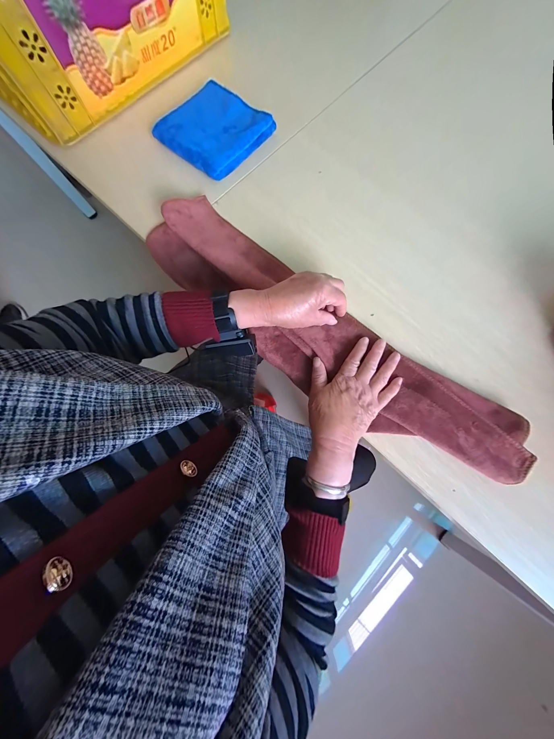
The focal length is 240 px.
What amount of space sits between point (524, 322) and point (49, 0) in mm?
867

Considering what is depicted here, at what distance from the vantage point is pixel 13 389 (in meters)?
0.14

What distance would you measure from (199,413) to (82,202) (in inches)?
76.26

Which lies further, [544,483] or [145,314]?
[544,483]

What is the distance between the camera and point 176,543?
0.15m

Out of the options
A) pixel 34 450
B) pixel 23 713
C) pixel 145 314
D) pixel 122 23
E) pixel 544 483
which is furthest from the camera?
pixel 122 23

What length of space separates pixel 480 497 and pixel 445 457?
6.5 cm

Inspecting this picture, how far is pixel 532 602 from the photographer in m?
0.66

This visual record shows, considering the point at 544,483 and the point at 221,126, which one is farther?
the point at 221,126

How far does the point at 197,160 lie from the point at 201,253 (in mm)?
199

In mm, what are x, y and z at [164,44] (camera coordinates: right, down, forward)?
(-223, -644, 481)

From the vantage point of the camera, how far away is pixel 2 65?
38.2cm

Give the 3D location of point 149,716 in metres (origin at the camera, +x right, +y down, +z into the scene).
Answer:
(-0.054, 0.147, 0.102)

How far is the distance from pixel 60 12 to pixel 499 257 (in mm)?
801

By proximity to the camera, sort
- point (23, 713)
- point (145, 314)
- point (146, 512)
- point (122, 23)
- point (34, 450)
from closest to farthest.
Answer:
1. point (23, 713)
2. point (34, 450)
3. point (146, 512)
4. point (145, 314)
5. point (122, 23)

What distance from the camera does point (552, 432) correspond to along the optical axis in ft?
1.12

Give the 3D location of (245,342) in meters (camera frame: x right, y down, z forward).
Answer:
(-0.043, -0.037, 0.336)

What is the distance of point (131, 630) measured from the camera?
11.5cm

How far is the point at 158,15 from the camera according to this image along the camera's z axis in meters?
0.45

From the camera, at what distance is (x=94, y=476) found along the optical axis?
0.16 m

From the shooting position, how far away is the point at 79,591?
0.13 meters

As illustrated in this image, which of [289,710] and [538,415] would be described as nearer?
[289,710]

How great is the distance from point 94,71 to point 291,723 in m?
0.92
